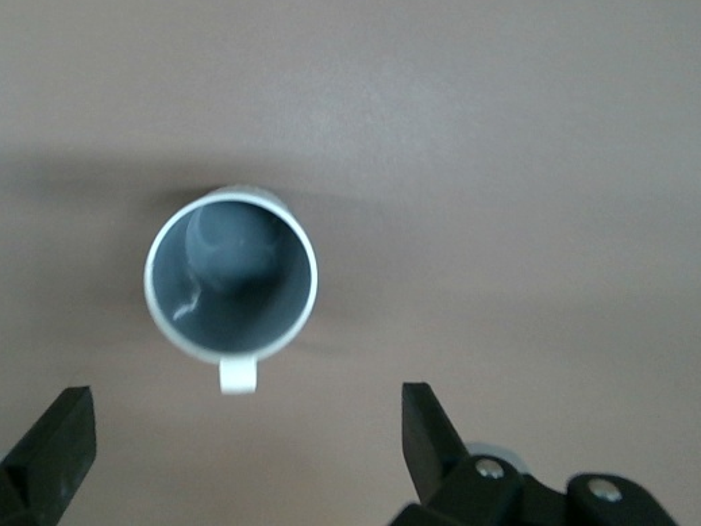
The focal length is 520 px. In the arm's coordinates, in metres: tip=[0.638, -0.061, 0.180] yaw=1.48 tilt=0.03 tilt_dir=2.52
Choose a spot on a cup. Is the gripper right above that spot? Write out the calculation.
Cup: pixel (230, 268)
Where the gripper would land: (259, 268)
Error right in the image: about -0.020 m
Error up in the image: about 0.000 m
Image right, in the arm's axes = (cos(yaw), sin(yaw)) = (cos(1.48), sin(1.48)) = (0.091, 0.996)
Image up, in the arm's axes = (-sin(yaw), cos(yaw)) = (-0.996, 0.091)
Move = error right * image right + error up * image up = -0.020 * (0.091, 0.996) + 0.000 * (-0.996, 0.091) = (-0.002, -0.020) m
New position = tip + move = (0.638, -0.061) + (-0.002, -0.020) = (0.636, -0.081) m
Length of the move = sqrt((-0.002)^2 + (-0.020)^2) = 0.02010 m
Lined up (within 0.02 m)? 0.02010 >= 0.02, so no
